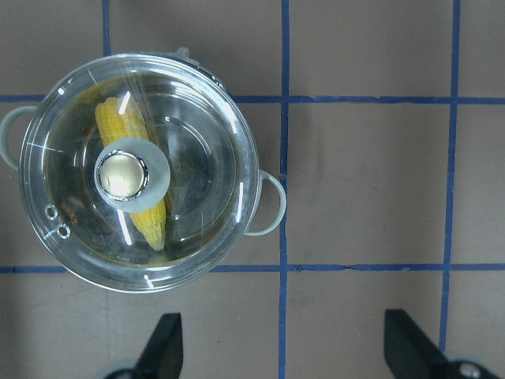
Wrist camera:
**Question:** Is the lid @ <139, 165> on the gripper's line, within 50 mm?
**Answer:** no

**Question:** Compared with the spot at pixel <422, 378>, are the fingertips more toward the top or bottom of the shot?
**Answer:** Top.

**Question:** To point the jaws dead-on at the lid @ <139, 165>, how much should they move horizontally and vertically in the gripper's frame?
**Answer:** Left by 11.0 cm, up by 6.1 cm.

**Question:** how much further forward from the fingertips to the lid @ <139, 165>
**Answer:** Roughly 16.1 cm.

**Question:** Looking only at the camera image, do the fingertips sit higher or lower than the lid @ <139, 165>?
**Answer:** Lower.

